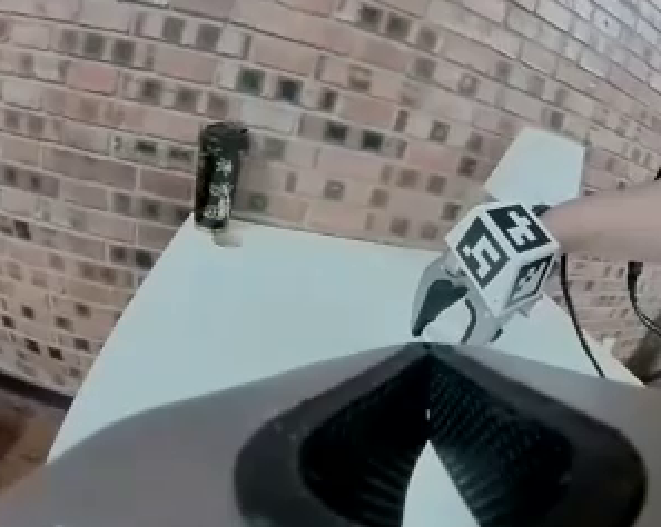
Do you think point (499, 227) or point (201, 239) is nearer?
point (499, 227)

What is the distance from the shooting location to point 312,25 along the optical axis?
1.823 ft

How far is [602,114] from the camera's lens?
670 mm

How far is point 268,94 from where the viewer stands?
2.037ft

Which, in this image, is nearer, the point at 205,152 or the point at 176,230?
the point at 205,152

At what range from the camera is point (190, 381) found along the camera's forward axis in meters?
0.38

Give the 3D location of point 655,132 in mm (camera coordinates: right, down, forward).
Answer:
(1045, -391, 705)

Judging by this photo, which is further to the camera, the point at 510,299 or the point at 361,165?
the point at 361,165

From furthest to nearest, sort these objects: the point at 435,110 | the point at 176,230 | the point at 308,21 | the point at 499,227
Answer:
the point at 176,230 > the point at 435,110 > the point at 308,21 > the point at 499,227

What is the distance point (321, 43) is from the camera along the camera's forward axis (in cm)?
57.4

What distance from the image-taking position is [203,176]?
1.997ft

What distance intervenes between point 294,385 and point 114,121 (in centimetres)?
75.9

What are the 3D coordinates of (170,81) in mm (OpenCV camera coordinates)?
(-332, -337, 597)

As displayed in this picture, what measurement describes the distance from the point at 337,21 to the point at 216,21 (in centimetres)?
23.4

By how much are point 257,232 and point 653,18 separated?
1.26 m

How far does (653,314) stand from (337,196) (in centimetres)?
165.6

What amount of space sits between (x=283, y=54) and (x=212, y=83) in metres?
0.15

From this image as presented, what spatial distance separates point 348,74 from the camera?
1.992 ft

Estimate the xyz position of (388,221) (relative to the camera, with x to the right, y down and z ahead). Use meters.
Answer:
(0.133, -0.098, 0.778)

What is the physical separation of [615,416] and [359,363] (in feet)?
0.23

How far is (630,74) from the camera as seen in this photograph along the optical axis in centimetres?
60.7

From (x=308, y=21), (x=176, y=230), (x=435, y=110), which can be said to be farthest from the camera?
(x=176, y=230)

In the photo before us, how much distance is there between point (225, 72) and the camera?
595 mm
